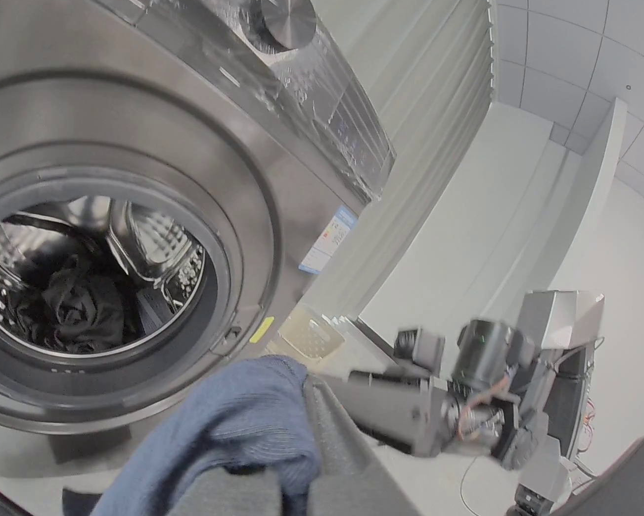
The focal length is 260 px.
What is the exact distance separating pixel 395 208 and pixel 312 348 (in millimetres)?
1213

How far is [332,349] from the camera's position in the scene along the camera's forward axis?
1.028 meters

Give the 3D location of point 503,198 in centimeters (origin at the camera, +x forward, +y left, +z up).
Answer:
(218.2, -176.2, 54.1)

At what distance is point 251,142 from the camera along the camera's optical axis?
210 mm

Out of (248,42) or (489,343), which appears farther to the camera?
(489,343)

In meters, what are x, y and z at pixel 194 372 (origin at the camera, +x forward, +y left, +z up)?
(0.354, 0.194, -0.184)

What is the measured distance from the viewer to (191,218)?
0.705 ft

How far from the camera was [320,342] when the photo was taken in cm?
105.1

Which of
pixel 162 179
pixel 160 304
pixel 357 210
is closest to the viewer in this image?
pixel 162 179

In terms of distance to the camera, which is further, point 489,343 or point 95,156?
point 489,343

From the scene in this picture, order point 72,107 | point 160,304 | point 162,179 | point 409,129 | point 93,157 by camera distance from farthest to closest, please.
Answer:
point 409,129, point 160,304, point 162,179, point 93,157, point 72,107

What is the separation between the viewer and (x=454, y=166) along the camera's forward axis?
7.493 feet

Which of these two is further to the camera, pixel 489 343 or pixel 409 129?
pixel 409 129

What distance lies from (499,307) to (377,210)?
5.130 ft

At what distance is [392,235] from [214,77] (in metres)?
2.023

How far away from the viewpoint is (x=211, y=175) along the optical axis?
212mm

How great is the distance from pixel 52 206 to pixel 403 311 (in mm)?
2568

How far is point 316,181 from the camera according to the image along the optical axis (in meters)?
0.297

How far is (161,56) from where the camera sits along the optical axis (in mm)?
120

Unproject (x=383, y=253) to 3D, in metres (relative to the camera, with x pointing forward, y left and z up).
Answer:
(2.155, -0.514, 0.033)

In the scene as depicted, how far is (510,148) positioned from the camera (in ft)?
7.170

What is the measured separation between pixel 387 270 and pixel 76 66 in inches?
98.47

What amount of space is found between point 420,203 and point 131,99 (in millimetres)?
2288
